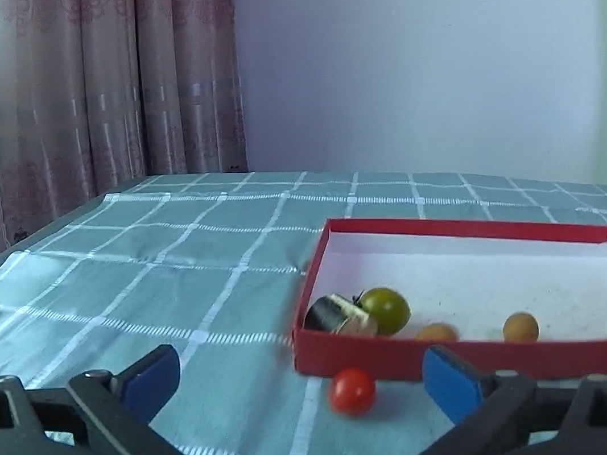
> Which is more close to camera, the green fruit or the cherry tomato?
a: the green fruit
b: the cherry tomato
b
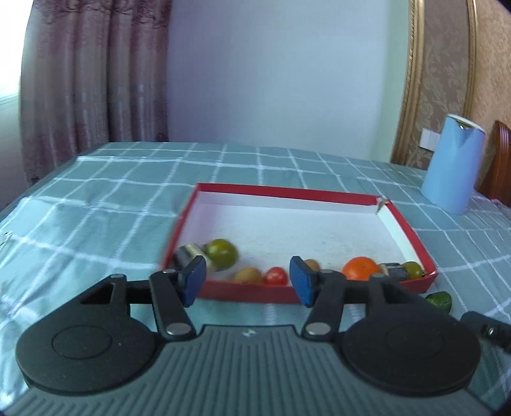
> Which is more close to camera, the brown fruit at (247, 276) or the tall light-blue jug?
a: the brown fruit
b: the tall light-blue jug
a
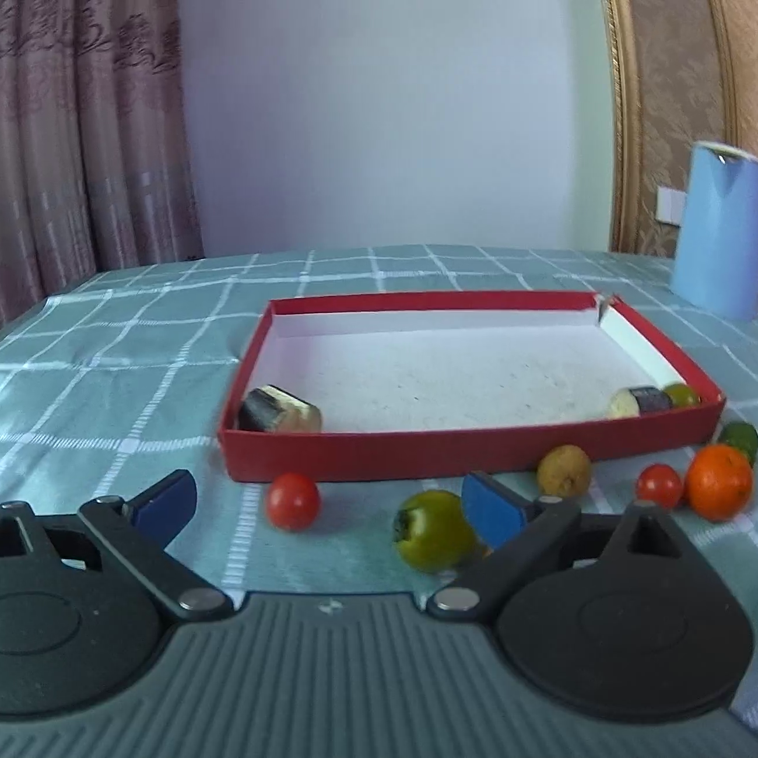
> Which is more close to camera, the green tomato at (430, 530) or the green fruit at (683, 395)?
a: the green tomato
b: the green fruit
a
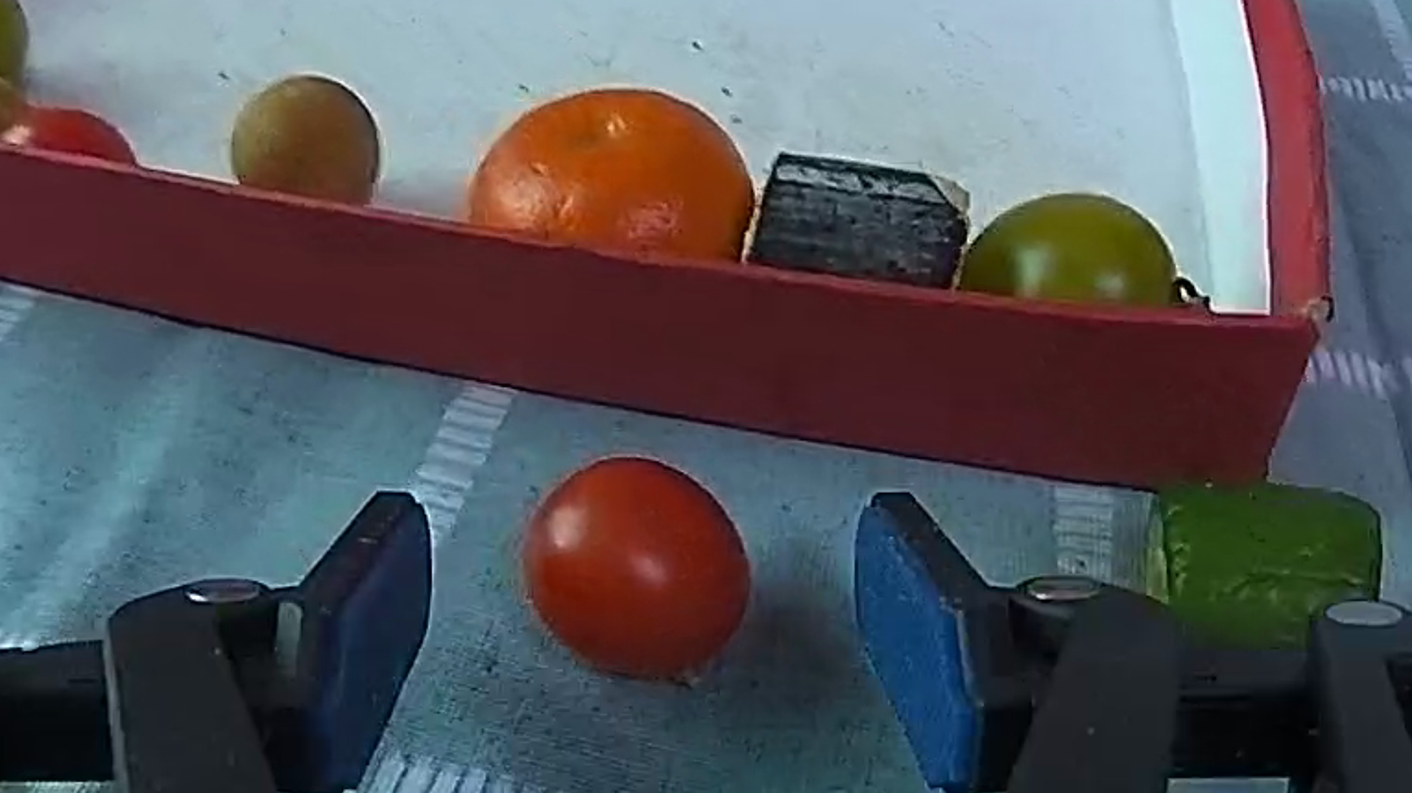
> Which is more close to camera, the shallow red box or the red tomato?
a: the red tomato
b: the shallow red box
a
